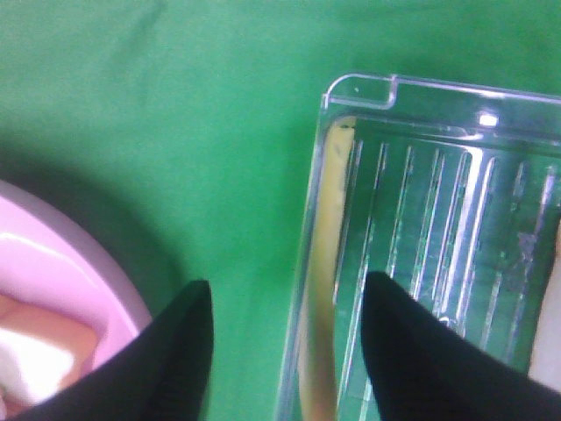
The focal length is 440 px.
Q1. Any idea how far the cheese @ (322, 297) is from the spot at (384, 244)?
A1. 8.4 centimetres

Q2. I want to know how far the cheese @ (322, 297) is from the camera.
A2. 11.0 centimetres

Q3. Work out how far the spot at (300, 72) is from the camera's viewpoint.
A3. 18.0 centimetres

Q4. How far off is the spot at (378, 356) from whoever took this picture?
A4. 10.5 centimetres

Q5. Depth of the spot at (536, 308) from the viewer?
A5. 18.3 centimetres

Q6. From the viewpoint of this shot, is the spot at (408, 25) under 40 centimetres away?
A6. yes

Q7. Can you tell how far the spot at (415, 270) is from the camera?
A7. 18.8 centimetres

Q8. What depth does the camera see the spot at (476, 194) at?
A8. 18.1 centimetres

